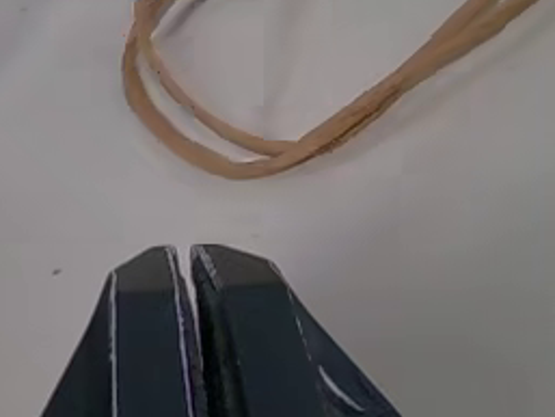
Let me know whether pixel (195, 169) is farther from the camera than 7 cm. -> yes
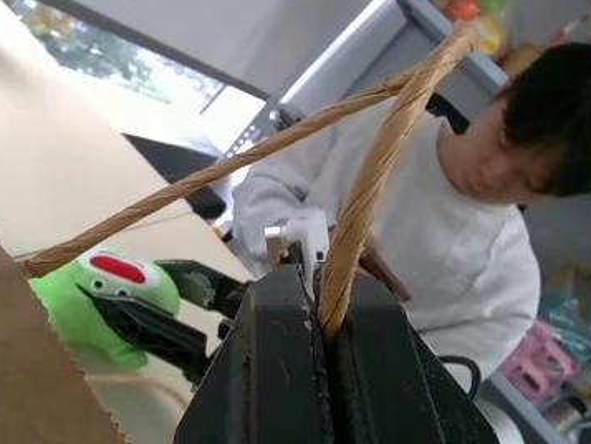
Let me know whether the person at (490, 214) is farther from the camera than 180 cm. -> no
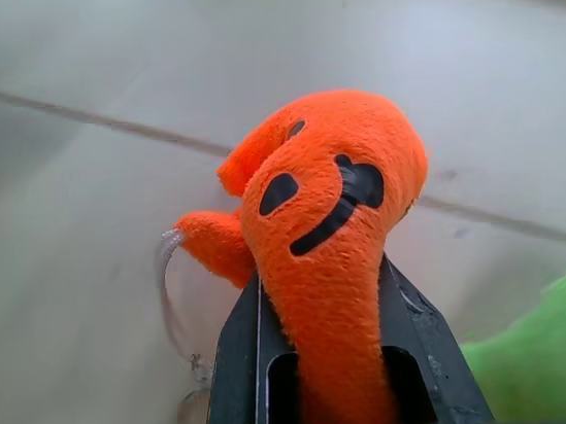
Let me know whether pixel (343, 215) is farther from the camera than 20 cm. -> no
